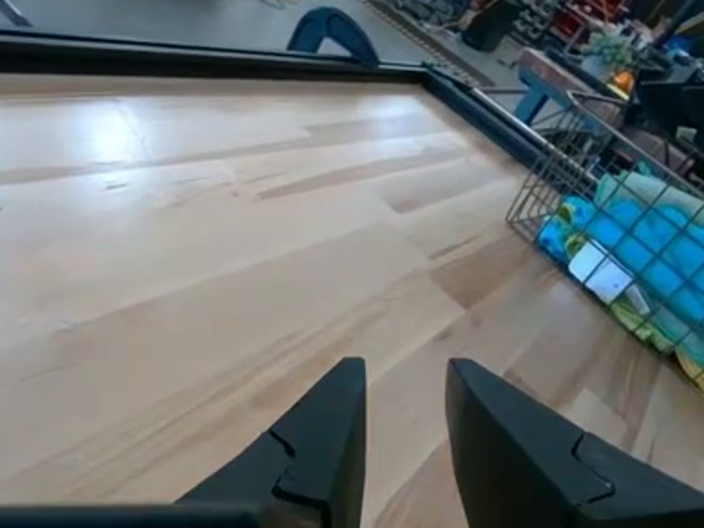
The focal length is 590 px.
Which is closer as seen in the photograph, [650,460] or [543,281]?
[650,460]

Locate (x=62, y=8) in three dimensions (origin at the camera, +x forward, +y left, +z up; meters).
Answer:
(2.400, 1.165, 1.030)

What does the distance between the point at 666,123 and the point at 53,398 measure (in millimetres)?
651

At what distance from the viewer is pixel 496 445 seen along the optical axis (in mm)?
77

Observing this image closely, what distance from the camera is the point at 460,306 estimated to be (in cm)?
38.7

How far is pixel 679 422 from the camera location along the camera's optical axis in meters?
0.406

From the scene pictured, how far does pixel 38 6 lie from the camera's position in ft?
7.614

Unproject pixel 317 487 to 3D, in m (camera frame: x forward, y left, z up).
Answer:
(0.060, 0.004, -0.023)

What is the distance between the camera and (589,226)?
49.1cm

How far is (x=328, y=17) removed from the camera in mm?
642

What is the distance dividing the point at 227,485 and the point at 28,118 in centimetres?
32.4

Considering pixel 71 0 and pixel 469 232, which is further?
pixel 71 0

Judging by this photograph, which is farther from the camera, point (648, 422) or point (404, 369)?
point (648, 422)

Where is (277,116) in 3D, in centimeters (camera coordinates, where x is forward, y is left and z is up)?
(47.9, 6.0, 11.9)

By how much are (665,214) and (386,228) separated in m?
0.218

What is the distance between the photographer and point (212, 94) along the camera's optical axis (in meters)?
0.451

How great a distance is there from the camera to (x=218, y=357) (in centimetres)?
25.5

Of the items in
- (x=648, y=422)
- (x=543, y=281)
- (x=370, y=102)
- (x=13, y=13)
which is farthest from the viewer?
(x=13, y=13)

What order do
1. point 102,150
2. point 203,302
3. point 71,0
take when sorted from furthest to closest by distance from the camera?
point 71,0
point 102,150
point 203,302

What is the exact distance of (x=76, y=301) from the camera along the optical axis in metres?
0.242

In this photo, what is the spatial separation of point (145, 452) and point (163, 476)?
0.036ft

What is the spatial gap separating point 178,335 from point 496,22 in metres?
5.049

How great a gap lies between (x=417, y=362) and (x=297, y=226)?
114 mm
